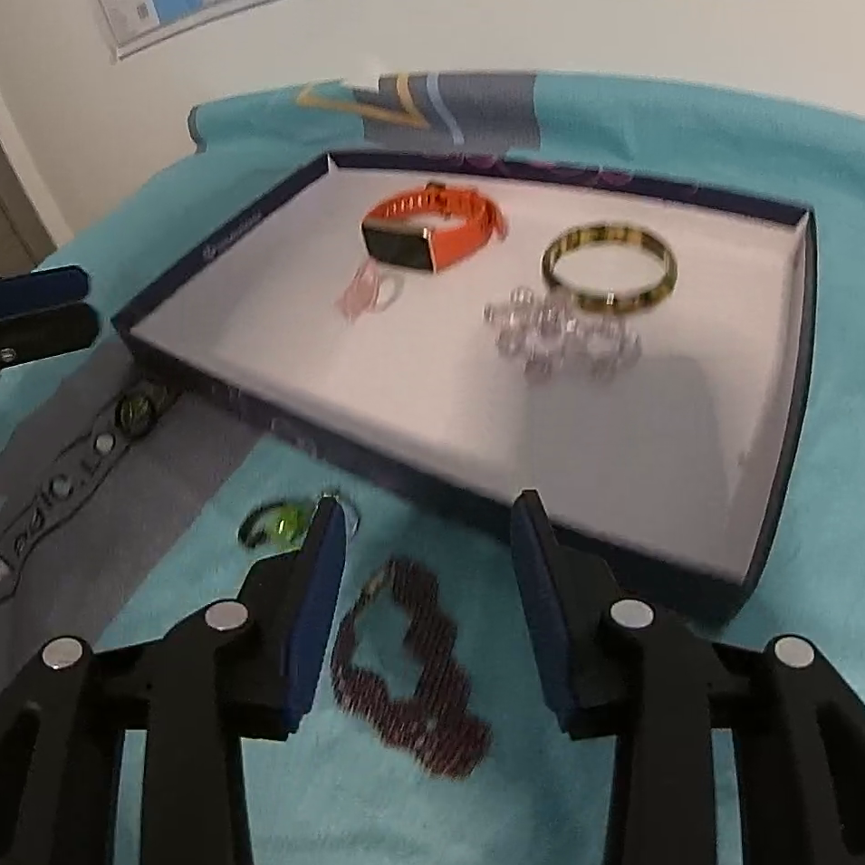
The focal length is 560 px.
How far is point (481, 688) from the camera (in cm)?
13.3
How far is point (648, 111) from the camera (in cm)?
30.7
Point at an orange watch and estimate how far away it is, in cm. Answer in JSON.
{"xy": [394, 240], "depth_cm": 26.5}
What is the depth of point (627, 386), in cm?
19.4
